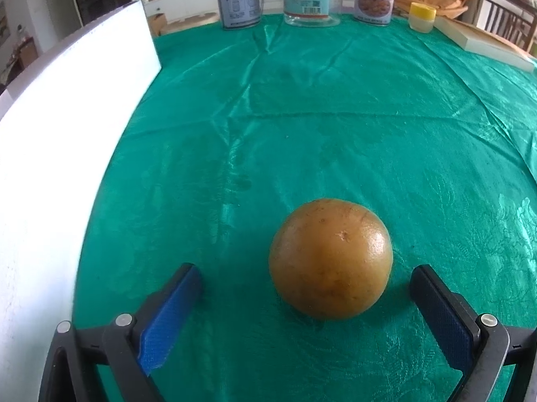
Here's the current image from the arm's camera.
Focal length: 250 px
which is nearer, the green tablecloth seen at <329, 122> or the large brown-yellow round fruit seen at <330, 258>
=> The large brown-yellow round fruit is closer to the camera.
